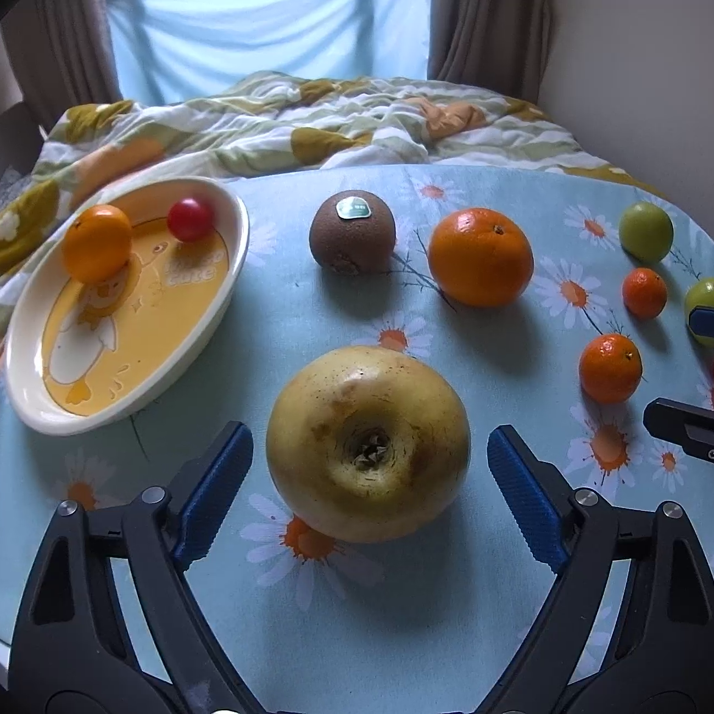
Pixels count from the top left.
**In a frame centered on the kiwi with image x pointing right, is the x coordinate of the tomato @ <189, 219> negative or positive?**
Negative.

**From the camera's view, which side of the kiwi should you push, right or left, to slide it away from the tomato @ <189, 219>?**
Left.

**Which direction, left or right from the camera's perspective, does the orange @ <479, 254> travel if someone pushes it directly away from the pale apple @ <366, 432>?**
Right.

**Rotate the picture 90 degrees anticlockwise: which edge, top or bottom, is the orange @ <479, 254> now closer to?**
Top.

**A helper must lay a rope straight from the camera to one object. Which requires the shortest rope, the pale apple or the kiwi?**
The pale apple.

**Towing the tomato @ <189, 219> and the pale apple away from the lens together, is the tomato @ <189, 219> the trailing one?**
No.

